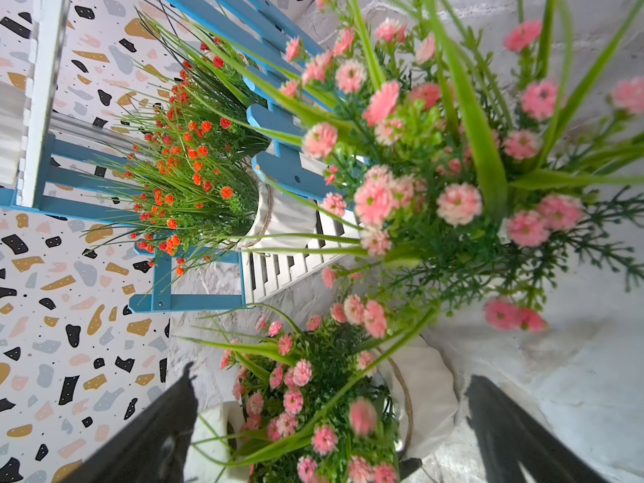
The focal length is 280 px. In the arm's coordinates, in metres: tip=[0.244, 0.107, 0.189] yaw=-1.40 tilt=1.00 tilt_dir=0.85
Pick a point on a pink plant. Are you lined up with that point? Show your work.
Pink plant: at (459, 200)
Where the gripper would land if lowered straight down: (495, 348)
Error right in the image ≈ 0.047 m (measured in the arm's xy plane; from this camera angle, the point appears left of the landing spot)
Error up in the image ≈ 0.053 m
Image right, in the arm's axes = (cos(yaw), sin(yaw)) = (cos(-1.40), sin(-1.40)) = (0.170, -0.985)
Image up, in the arm's axes = (-sin(yaw), cos(yaw)) = (0.985, 0.170)
Move = error right · image right + error up · image up = 0.047 · (0.170, -0.985) + 0.053 · (0.985, 0.170) = (0.060, -0.037) m
Target = tip + move = (0.244, 0.107) + (0.060, -0.037) = (0.304, 0.070) m
Distance to move = √(0.060² + (-0.037)²) = 0.070 m
Lined up (within 0.02 m)? 0.070 ≥ 0.02, so no
